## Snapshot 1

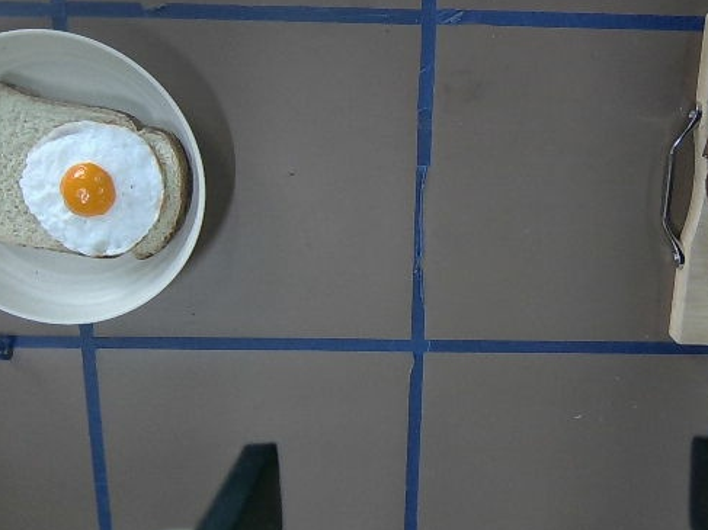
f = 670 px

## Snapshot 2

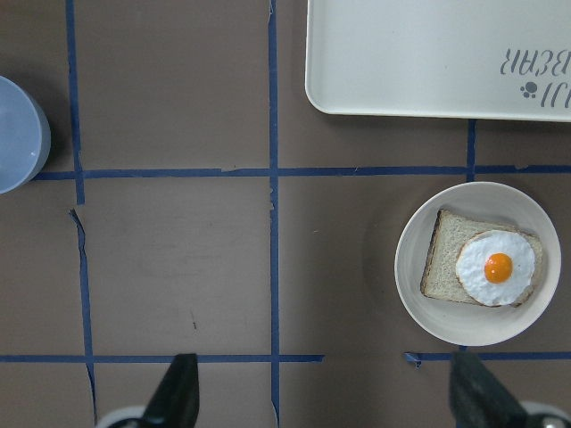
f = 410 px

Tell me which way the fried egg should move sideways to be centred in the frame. left
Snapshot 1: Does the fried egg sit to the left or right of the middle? left
